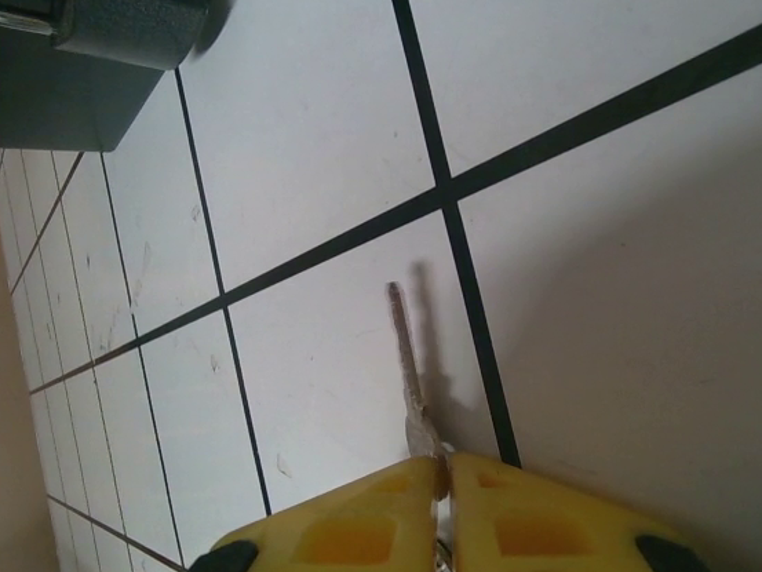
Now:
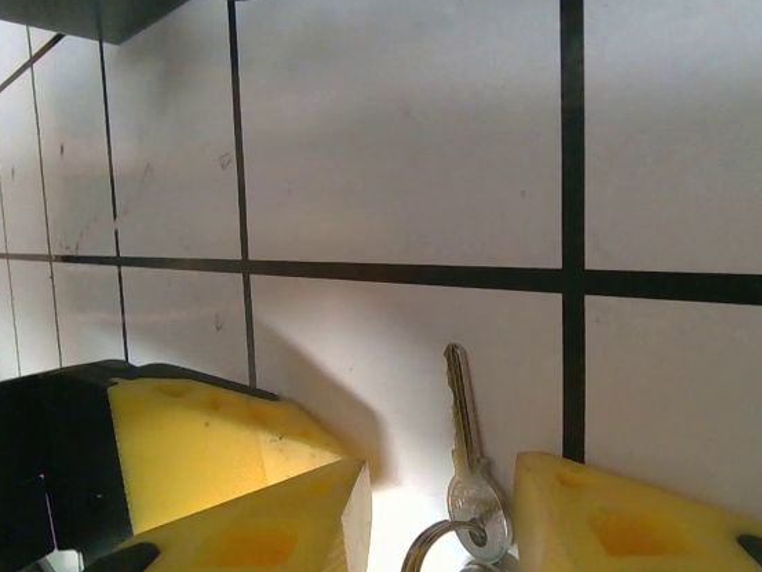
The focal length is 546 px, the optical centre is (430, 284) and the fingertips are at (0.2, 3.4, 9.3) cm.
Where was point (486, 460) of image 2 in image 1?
[424, 403]
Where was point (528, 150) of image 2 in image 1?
[390, 98]
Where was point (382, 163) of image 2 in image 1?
[298, 158]
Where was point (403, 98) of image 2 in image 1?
[301, 96]
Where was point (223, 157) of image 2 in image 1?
[194, 210]
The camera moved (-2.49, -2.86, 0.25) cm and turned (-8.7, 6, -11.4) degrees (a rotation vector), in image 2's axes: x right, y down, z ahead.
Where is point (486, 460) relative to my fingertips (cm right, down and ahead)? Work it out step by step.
Same point in image 1: (424, 403)
Lens distortion: small
Without the rotation = (424, 403) rotated by (8.7, -6, 11.4) degrees = (352, 310)
Shift in y = 310 − 460 = -150 px
Pixels from centre = 310 − 284 = 26 px
Depth = (focal length × move down − pixels from centre × move ahead) ÷ shift = (546 × (-2.86) − 26 × 0.25) ÷ (-150) = (-1561.56 − 6.5) ÷ (-150) = -1568.06 ÷ (-150) = 10.5 cm
Right of the camera = (x − centre x) × depth ÷ focal length = (486 − 430) × 10.5 ÷ 546 = 1.1 cm
Down from the camera = (y − centre y) × depth ÷ focal length = (460 − 284) × 10.5 ÷ 546 = 3.4 cm
Offset = (right, down, depth) − fingertips = (1.1, 3.4, 10.5) − (0.2, 3.4, 9.3) = (0.9, 0.0, 1.2) cm
If I closed now, would that point be between the fingertips? maybe
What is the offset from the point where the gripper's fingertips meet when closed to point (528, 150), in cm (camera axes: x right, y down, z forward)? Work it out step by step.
Same point in image 1: (390, 98)
Lens distortion: small
Without the rotation = (390, 98) rotated by (8.7, -6, 11.4) degrees = (377, -13)
Shift in y = -13 − 150 = -163 px
Pixels from centre = -13 − 284 = -297 px
Depth = (focal length × move down − pixels from centre × move ahead) ÷ shift = (546 × (-2.86) − (-297) × 0.25) ÷ (-163) = (-1561.56 − (-74.25)) ÷ (-163) = -1487.31 ÷ (-163) = 9.1 cm
Right of the camera = (x − centre x) × depth ÷ focal length = (528 − 430) × 9.1 ÷ 546 = 1.6 cm
Down from the camera = (y − centre y) × depth ÷ focal length = (150 − 284) × 9.1 ÷ 546 = -2.2 cm
Offset = (right, down, depth) − fingertips = (1.6, -2.2, 9.1) − (0.2, 3.4, 9.3) = (1.4, -5.6, -0.2) cm
If I closed now, would that point be between the fingertips? no
